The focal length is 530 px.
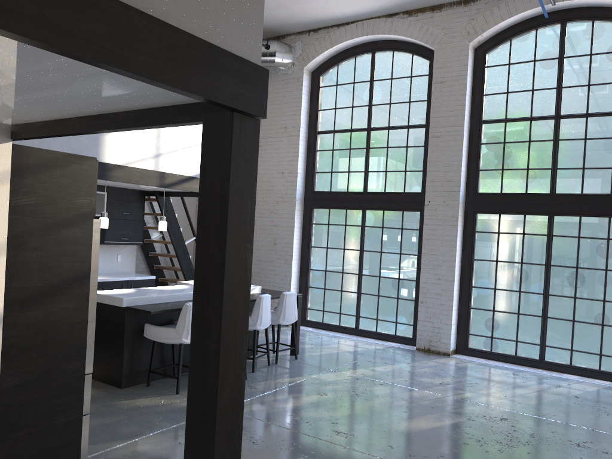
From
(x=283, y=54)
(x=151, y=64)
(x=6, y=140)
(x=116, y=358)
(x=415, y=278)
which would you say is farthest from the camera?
(x=283, y=54)

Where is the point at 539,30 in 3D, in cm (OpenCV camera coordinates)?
(341, -303, 774)

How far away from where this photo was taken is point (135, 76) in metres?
1.59

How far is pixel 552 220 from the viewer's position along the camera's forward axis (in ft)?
24.8

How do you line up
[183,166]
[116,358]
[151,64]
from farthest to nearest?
[183,166]
[116,358]
[151,64]

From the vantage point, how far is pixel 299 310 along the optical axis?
296 inches

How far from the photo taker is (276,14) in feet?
29.6

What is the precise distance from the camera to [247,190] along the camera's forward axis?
80.4 inches

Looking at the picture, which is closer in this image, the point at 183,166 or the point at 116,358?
the point at 116,358

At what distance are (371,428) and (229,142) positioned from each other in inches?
145

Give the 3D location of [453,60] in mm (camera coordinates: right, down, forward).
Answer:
(2257, -2712, 8118)

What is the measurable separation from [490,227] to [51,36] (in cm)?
756

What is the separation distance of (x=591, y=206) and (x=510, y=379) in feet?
8.62

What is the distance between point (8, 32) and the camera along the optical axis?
1271mm

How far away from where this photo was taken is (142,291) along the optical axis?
613 centimetres

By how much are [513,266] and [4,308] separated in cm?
677

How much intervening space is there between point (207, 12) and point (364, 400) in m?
4.69

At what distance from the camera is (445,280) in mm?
8112

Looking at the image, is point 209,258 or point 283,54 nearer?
point 209,258

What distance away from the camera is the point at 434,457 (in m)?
4.29

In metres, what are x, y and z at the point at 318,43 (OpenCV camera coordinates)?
(0.23, -3.47, 9.50)

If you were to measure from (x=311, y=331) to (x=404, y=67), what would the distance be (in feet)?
15.8
